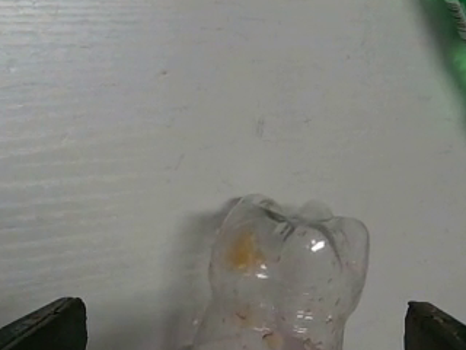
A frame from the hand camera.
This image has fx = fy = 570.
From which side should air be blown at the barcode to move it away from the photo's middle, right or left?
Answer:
left
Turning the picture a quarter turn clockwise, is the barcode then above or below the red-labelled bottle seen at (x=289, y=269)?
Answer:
below
